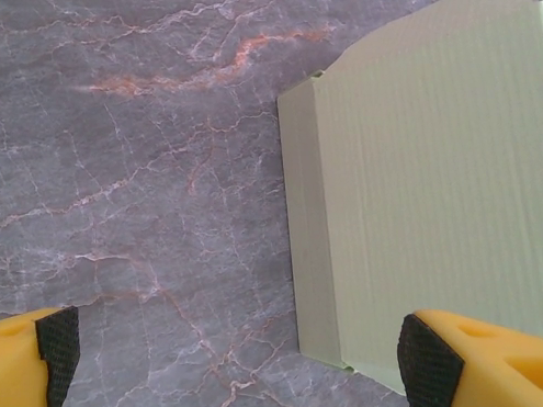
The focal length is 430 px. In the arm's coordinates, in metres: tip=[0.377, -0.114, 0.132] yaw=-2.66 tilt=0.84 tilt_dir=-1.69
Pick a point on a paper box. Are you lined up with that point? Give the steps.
Paper box: pixel (436, 149)
Spot straight below the gripper: (100, 295)
Error right in the image ≈ 0.112 m
Error up in the image ≈ 0.060 m
Image right, in the arm's axes = (cos(yaw), sin(yaw)) = (cos(-2.66), sin(-2.66)) = (-0.886, -0.463)
Image up, in the arm's axes = (-sin(yaw), cos(yaw)) = (0.463, -0.886)
Move = error right × image right + error up × image up = 0.112 × (-0.886, -0.463) + 0.060 × (0.463, -0.886) = (-0.071, -0.105) m
Goal = tip + move = (0.377, -0.114) + (-0.071, -0.105) = (0.306, -0.219) m
Length of the move = √((-0.071)² + (-0.105)²) = 0.127 m
Lined up (within 0.02 m)? 0.127 ≥ 0.02, so no
